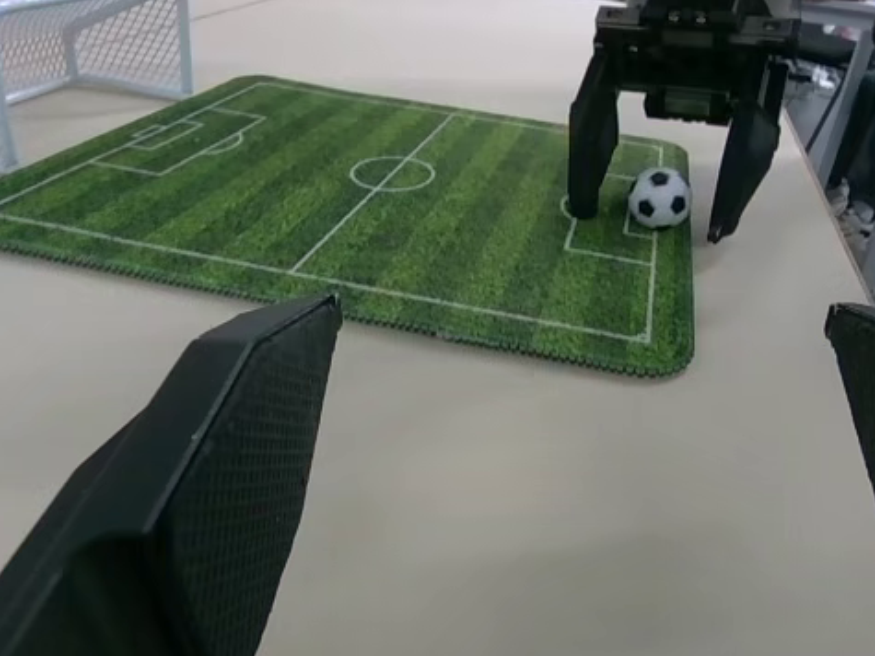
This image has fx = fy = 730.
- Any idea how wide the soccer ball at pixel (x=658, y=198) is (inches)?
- around 0.9 in
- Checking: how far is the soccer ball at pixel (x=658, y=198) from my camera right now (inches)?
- around 10.7 in
